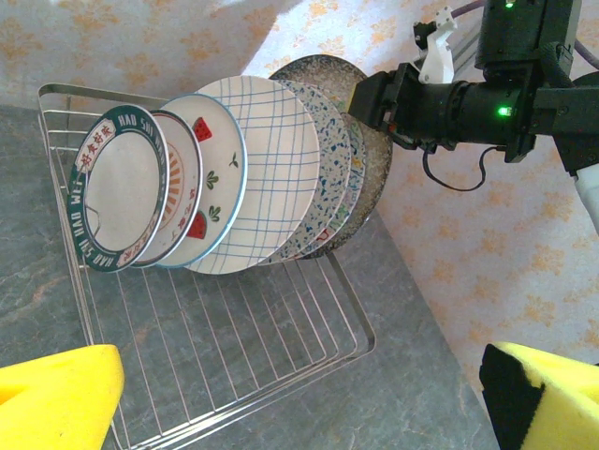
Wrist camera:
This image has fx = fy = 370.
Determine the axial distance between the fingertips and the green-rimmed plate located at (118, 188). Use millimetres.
about 320 mm
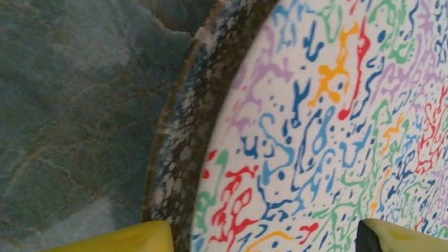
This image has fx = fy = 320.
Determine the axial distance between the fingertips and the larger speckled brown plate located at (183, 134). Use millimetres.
about 13 mm
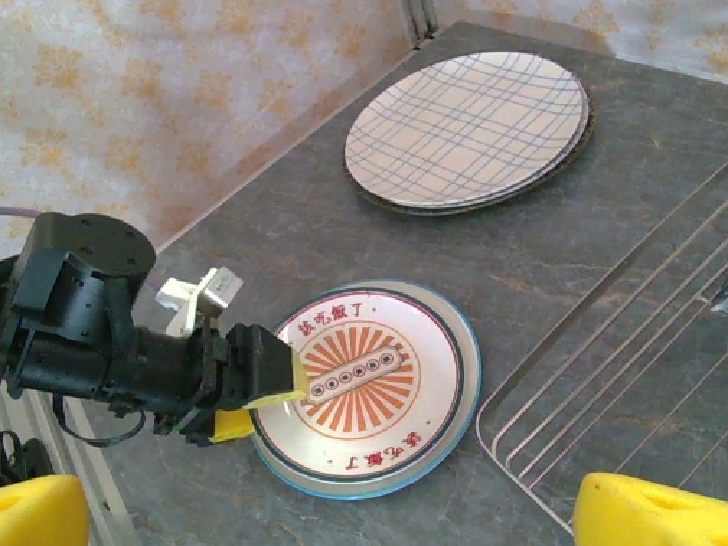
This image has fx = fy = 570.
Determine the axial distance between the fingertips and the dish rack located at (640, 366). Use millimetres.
about 281 mm
